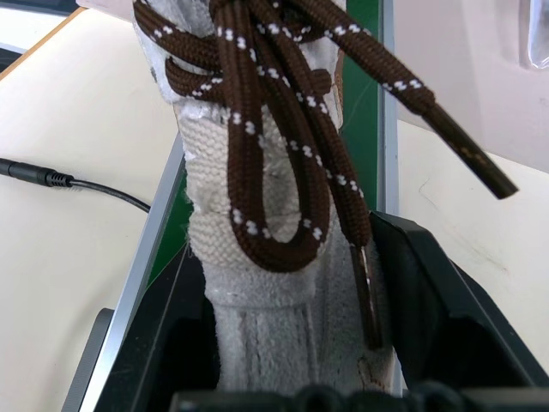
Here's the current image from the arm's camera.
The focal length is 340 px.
How far does the spot at (533,258) lie from the point of view of this shot?
Answer: 0.197 metres
What distance is the spot at (372,192) from the camera at?
Answer: 0.125 metres
please estimate depth for the small cream shoe located at (261,335)
Answer: 0.062 metres
From this vantage point, how far off is the spot at (114,190)?
Answer: 0.218 metres
Give an estimate of the distance between the spot at (114,190) and the small cream shoe located at (261,335).
Answer: 0.189 metres
Going by depth from the camera, is the spot at (79,315) the nearer one relative to the spot at (337,39)? Yes or no?
Answer: no
How far away from the viewer does the spot at (369,189) sit?
Answer: 0.126 metres
